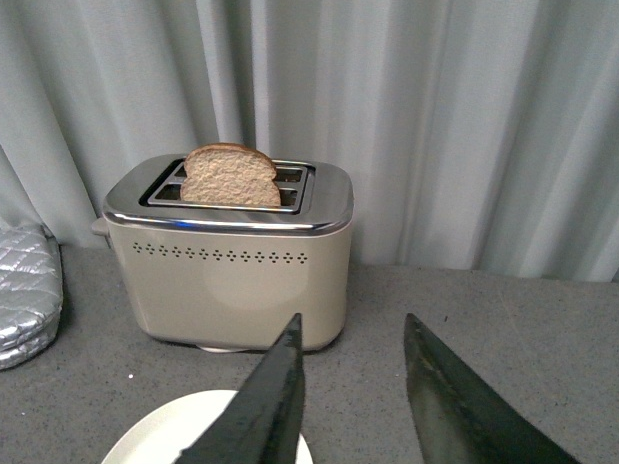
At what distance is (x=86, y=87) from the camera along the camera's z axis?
0.542m

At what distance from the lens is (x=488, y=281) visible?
58.9cm

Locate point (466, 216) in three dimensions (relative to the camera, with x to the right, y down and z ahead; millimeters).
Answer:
(225, -22, 568)

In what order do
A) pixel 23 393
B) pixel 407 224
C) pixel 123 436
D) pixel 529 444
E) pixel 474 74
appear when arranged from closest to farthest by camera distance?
pixel 529 444
pixel 123 436
pixel 23 393
pixel 474 74
pixel 407 224

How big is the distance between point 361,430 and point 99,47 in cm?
52.0

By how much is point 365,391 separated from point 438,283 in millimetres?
227

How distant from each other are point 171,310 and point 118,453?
139 mm

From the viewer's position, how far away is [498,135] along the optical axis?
0.495 metres

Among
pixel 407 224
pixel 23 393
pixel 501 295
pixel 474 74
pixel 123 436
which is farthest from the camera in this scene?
pixel 407 224

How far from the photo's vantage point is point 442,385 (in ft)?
0.241

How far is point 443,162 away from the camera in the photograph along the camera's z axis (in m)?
0.555

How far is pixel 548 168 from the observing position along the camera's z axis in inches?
21.01

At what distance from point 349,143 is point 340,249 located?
21.6cm

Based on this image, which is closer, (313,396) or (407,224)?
(313,396)

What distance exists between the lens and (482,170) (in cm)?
52.4

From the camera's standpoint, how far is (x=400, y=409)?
0.404 m

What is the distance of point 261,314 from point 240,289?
39 mm

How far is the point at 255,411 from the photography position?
6.6 centimetres

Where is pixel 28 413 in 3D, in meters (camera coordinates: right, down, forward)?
(-0.283, 0.183, 0.398)

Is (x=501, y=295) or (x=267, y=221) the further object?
(x=501, y=295)

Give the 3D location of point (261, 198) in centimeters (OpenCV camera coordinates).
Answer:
(-4.9, -3.4, 40.4)

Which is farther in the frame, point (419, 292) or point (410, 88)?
point (419, 292)

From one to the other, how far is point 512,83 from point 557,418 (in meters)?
0.368
